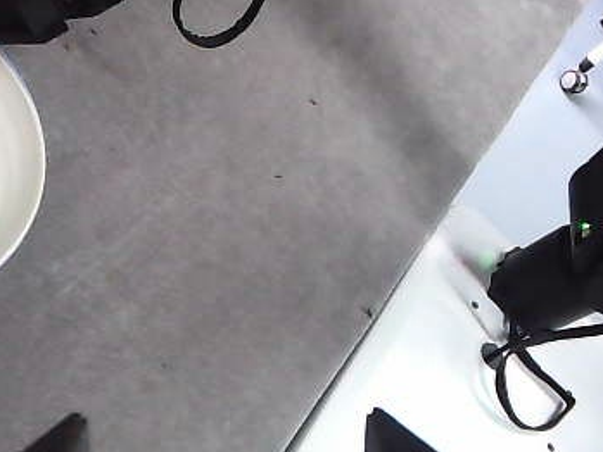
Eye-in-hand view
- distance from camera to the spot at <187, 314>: 43 cm.
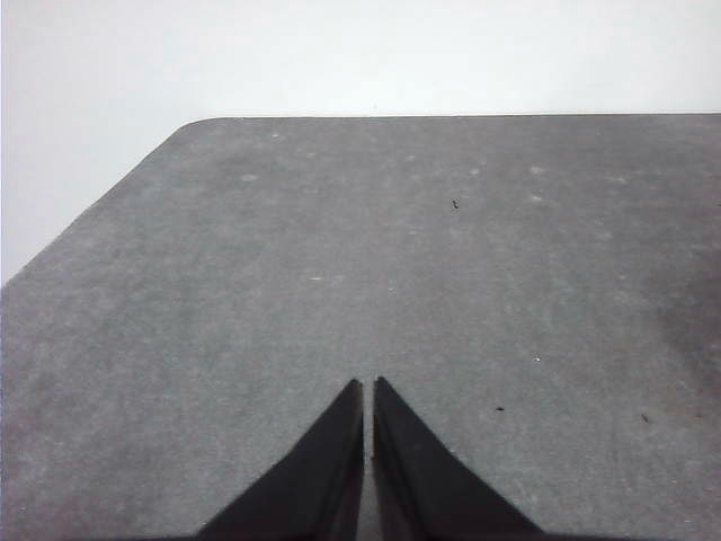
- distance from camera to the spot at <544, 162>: 55 cm.
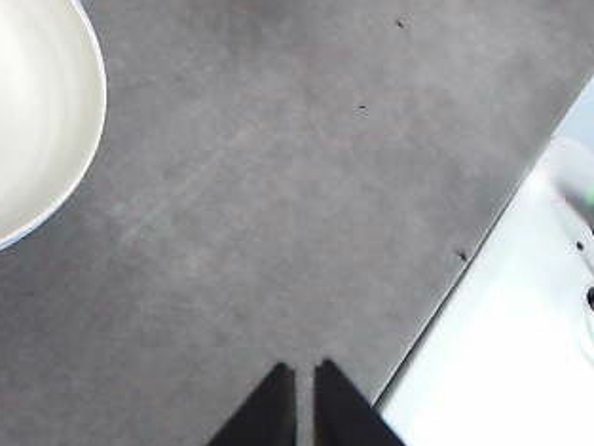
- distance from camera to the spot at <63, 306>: 38 cm.
